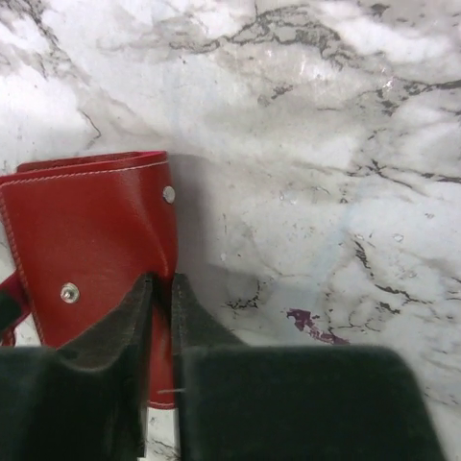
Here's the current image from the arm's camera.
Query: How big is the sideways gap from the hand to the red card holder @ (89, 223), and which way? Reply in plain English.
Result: Looks like 0.029 m to the left.
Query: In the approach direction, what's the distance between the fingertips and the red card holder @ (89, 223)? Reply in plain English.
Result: It's 0.015 m.
